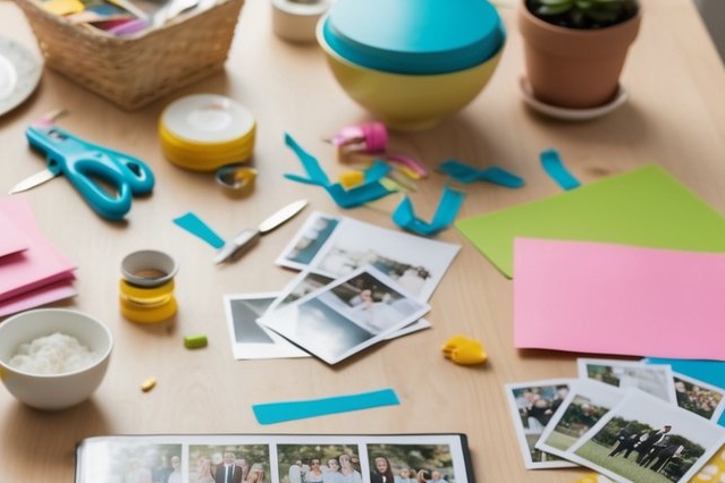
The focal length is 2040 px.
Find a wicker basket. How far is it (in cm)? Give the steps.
Location: (138, 52)
Edges: (39, 41), (229, 43)
Apparent size = sqrt((229 - 39)^2 + (43 - 41)^2) = 190 px
Actual size ≈ 19.3 cm
Depth = focal length * actual size / apparent size = 2040 * 19.3 / 190 = 207.2 cm
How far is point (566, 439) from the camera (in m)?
1.738
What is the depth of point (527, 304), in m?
1.871
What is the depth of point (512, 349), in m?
1.828
